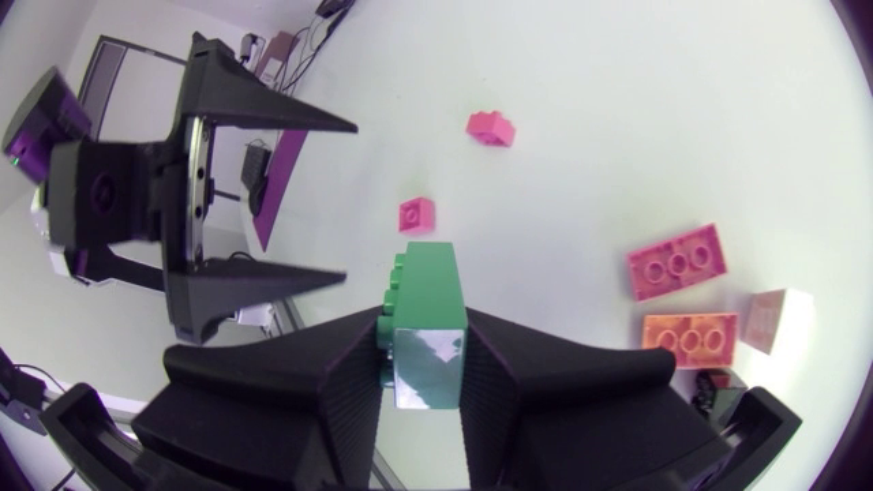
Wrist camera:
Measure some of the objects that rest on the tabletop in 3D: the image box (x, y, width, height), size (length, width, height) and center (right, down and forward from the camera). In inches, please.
pink toy brick: [467, 110, 49, 37], [1.2, 0.9, 1.2], [2.0, -3.9, 10.2] in
pink toy brick: [398, 198, 37, 37], [1.3, 1.2, 0.9], [-0.6, -1.0, 12.2] in

